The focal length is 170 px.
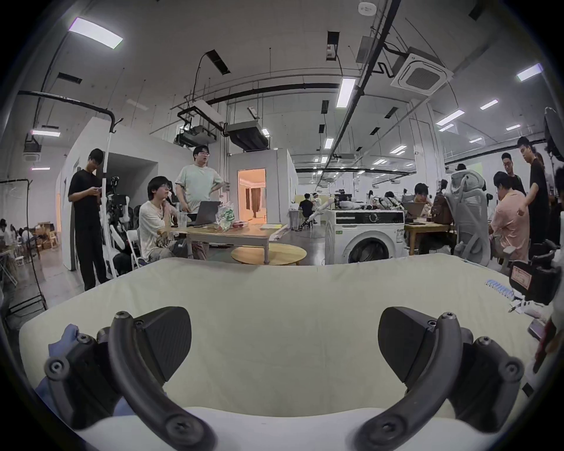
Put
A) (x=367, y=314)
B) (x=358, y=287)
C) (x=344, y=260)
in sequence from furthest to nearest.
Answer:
1. (x=344, y=260)
2. (x=358, y=287)
3. (x=367, y=314)

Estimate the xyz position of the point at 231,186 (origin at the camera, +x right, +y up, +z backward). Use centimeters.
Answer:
(-196.0, 152.3, -619.0)

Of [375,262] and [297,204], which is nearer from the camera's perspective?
[375,262]

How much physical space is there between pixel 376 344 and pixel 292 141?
839.0cm

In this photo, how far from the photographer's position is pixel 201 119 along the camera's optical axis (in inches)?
177.77

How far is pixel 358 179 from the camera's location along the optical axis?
7.236 m

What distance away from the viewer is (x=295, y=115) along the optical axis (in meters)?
6.432

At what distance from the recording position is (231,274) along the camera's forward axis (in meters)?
0.769

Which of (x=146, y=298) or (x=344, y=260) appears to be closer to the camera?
(x=146, y=298)

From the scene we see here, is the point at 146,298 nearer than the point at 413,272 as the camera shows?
Yes

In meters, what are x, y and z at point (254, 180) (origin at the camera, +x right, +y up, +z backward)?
(-1.098, 1.825, -6.503)

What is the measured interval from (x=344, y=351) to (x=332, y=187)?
7797 millimetres

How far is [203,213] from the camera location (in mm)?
1317

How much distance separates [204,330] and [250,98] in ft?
22.722

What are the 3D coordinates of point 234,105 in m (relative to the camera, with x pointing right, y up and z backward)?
(-1.854, 4.672, -5.225)

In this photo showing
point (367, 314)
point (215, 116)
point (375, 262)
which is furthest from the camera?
point (215, 116)

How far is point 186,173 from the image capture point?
75.29 inches

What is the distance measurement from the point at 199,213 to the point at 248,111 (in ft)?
22.111

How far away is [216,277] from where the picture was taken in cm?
72.2

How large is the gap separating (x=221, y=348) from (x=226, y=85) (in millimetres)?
5626

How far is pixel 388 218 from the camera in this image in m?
1.113

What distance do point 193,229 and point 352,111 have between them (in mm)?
4965

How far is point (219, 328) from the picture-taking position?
37.3 centimetres
